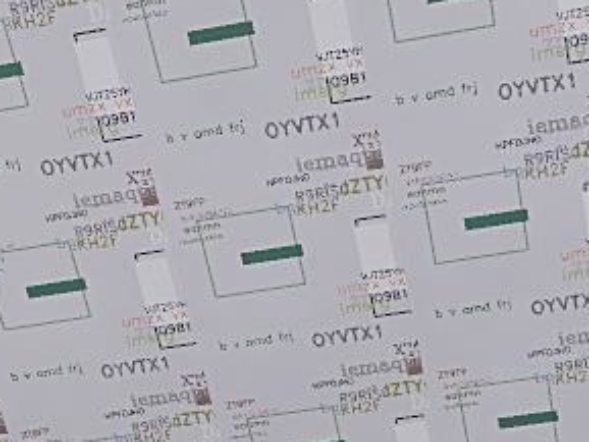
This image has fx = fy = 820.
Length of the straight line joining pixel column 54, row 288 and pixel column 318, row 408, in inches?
2.8

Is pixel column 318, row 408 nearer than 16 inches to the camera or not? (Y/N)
Y

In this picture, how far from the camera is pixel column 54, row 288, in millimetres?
211

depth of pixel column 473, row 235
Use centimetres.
19.0

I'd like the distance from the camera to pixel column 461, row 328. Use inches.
7.8

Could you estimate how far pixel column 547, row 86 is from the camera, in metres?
0.175

